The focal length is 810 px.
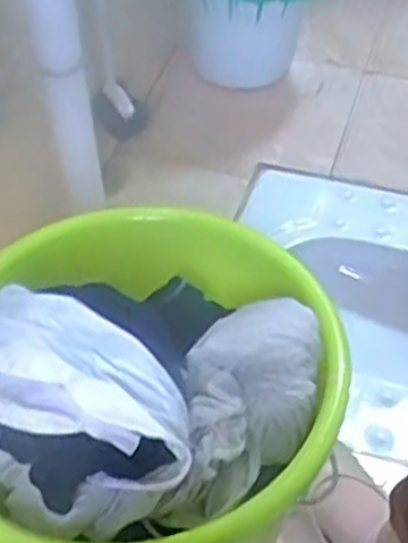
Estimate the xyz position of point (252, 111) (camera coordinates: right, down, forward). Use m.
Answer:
(0.074, -0.246, 1.235)

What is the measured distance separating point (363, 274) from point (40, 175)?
46.4 centimetres

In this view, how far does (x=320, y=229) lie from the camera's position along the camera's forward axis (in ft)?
3.665

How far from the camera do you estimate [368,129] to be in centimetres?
123.1

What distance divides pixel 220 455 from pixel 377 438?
37.5 centimetres

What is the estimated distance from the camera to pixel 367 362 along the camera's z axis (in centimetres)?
117.5

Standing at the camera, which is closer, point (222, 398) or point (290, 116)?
point (222, 398)

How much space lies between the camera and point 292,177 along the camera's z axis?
1.159 metres

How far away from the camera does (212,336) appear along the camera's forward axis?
0.615m

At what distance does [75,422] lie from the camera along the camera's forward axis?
518 mm

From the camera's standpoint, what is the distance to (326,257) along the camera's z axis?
1.123m

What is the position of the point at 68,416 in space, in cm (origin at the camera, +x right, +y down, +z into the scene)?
(-8.6, 9.3, 51.9)

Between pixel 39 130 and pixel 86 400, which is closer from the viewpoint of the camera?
pixel 86 400

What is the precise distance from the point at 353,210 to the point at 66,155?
417 millimetres

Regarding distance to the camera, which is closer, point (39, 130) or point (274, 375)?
point (274, 375)

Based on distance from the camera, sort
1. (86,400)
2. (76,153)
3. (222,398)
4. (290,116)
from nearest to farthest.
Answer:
(86,400) → (222,398) → (76,153) → (290,116)

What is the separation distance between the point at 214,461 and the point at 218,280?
0.193 metres

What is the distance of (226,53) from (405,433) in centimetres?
61.1

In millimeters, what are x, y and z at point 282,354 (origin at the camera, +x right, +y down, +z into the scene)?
(59, 62, 606)

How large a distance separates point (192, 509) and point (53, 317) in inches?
6.79

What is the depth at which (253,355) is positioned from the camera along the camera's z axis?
60.6 cm

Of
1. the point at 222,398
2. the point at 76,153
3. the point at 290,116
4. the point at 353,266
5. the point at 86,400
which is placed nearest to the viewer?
the point at 86,400

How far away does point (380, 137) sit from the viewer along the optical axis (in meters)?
1.219
